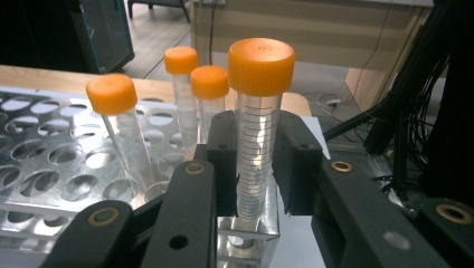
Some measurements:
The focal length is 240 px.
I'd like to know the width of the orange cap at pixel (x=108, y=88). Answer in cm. 2.0 cm
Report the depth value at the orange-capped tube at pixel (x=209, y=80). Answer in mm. 129 mm
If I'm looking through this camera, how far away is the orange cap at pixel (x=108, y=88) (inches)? 4.4 in
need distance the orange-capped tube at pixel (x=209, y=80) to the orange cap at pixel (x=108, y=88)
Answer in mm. 48 mm
